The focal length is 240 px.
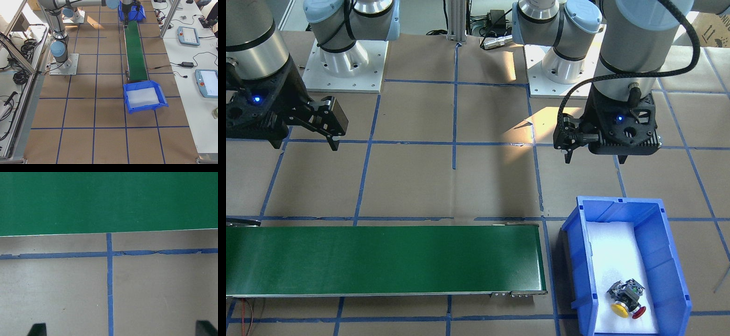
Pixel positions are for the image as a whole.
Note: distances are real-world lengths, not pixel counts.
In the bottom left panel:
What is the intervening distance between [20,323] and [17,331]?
18 mm

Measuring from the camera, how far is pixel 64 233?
1.313 ft

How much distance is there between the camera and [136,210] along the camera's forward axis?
1.317 ft

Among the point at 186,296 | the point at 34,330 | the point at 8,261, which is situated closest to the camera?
the point at 34,330

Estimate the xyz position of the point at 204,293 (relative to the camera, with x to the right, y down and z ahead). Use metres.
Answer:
(0.194, 0.080, 0.508)

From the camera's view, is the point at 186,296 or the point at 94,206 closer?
the point at 94,206

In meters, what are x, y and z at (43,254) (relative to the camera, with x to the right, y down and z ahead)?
(-0.128, 0.002, 0.477)

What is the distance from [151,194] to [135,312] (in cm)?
24.1

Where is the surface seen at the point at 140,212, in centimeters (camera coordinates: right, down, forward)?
(5.2, -6.9, 40.2)

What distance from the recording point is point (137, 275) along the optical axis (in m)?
0.49

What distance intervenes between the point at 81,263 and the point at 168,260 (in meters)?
0.17

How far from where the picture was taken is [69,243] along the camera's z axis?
476 millimetres

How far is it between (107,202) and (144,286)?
0.637ft

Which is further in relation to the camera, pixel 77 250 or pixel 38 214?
pixel 77 250

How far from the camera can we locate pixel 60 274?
0.48 m

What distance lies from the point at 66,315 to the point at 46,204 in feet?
0.76

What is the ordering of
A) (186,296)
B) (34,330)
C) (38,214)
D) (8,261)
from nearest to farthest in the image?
(34,330) < (38,214) < (8,261) < (186,296)

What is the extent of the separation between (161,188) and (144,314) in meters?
0.26

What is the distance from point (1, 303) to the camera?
489 mm

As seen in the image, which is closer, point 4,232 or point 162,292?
point 4,232

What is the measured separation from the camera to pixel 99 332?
509mm

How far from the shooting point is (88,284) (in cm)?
49.2

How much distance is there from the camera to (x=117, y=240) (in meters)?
0.48
